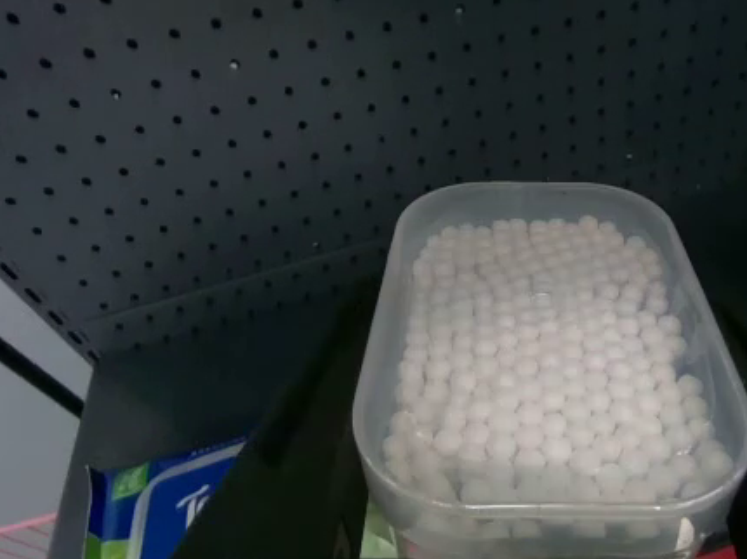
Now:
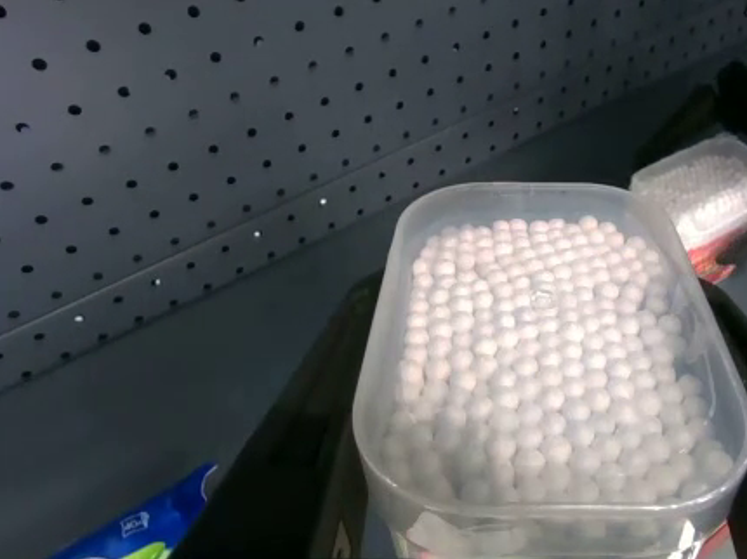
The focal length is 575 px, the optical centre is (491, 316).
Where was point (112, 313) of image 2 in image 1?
[346, 270]
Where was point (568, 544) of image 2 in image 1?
moved
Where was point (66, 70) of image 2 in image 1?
[373, 80]
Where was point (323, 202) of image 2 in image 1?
hidden
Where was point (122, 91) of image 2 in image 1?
[402, 99]
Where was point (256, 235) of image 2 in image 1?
hidden
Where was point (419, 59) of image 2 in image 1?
[625, 103]
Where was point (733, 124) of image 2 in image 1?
out of view
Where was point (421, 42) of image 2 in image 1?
[630, 89]
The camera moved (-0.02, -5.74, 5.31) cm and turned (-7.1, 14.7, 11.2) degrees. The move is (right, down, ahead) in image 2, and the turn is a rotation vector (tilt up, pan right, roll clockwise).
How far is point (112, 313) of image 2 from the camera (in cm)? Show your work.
Same point in image 1: (346, 270)
Lens distortion: small
Without the rotation = (346, 270) rotated by (7.1, -14.7, -11.2) degrees = (156, 237)
Shift in y = 237 - 313 = -76 px
Pixels from centre = 237 - 316 = -79 px
Depth = (focal length * move down - pixels from centre * move ahead) / shift = (575 * (-5.74) - (-79) * 5.31) / (-76) = (-3300.5 - (-419.49)) / (-76) = -2881.01 / (-76) = 37.9 cm
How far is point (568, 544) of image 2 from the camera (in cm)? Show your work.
Same point in image 1: it moved, so can't triangulate
Estimated depth ≈ 8.6 cm
